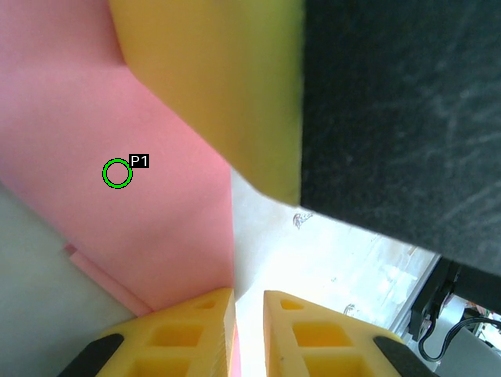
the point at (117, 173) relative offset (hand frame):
Left by 2.5 centimeters; up by 4.9 centimeters; back by 1.5 centimeters
